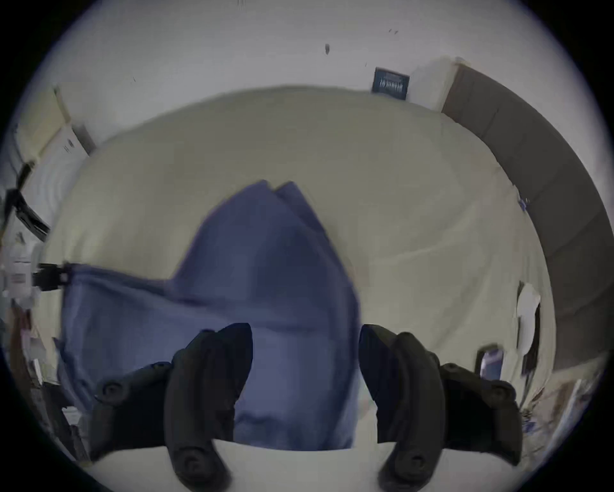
Operator: camera to the surface at 300,207 distance pls
Options: 111 millimeters | 242 millimeters | 528 millimeters | 51 millimeters
Robot: 242 millimeters
Operator: Next, the distance between the surface at 332,218 and the surface at 356,126.
Options: 288 millimeters | 477 millimeters
Robot: 288 millimeters
Operator: Measure how much further back the surface at 327,92 is relative to the surface at 222,272.
Options: 139 millimeters | 30 millimeters | 64 millimeters | 301 millimeters
Robot: 301 millimeters
Operator: Estimate the true distance between the surface at 300,207 and the surface at 222,272.
Options: 62 millimeters | 130 millimeters
Robot: 130 millimeters
Operator: Which of these two is further from the camera: the surface at 332,218, the surface at 356,126?
Options: the surface at 332,218 | the surface at 356,126
Robot: the surface at 356,126
Operator: Tell me the distance from the viewpoint to the surface at 326,268.
Options: 209 millimeters | 50 millimeters | 102 millimeters | 429 millimeters
Robot: 209 millimeters
Operator: What's the as-the-crow-flies distance from the surface at 327,92 to the surface at 263,242?
Options: 949 millimeters | 410 millimeters | 624 millimeters
Robot: 624 millimeters
